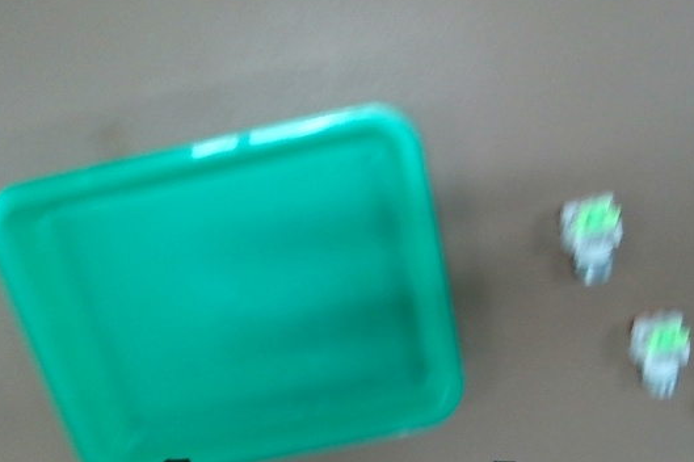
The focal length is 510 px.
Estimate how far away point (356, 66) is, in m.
0.386
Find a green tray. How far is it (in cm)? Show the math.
Location: (230, 299)
Endpoints: (32, 346), (441, 257)
Size in the image = √((441 − 32)² + (346 − 257)²) = 419 px
Physical size ≈ 33.0 cm
Distance from the camera = focal length × physical size / size in the image = 510 × 33.0 / 419 = 40.2 cm
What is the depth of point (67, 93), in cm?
38.5
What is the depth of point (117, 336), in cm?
43.7
